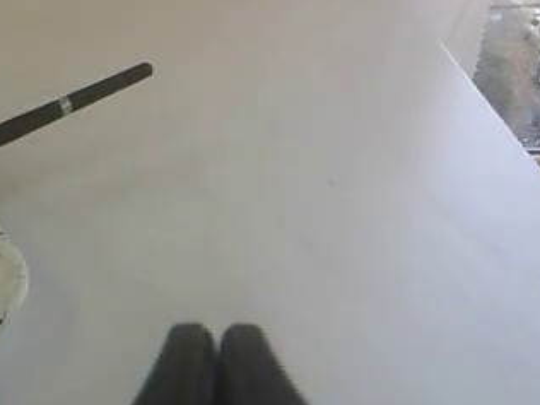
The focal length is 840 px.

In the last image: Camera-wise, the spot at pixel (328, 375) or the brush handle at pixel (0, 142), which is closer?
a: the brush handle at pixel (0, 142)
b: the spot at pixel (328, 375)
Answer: b: the spot at pixel (328, 375)
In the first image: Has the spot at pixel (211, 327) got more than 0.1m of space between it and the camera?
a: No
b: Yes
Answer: b: Yes
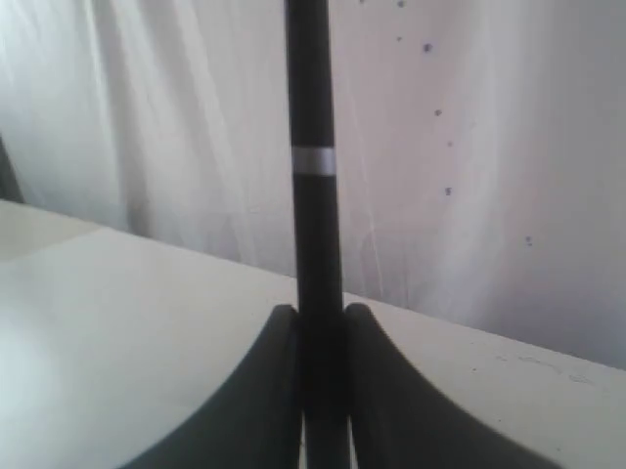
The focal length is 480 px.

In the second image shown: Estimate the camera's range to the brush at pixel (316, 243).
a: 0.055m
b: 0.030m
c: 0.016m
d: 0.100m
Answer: d: 0.100m
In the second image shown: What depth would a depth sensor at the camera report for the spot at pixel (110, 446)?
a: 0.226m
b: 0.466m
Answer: b: 0.466m
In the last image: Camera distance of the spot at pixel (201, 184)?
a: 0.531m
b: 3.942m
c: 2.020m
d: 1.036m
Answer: d: 1.036m
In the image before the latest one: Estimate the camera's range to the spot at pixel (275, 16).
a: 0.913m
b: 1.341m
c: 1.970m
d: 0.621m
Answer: d: 0.621m
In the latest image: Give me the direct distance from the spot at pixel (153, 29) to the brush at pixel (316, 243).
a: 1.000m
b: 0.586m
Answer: a: 1.000m
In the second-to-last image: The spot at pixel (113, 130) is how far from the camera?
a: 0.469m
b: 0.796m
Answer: a: 0.469m
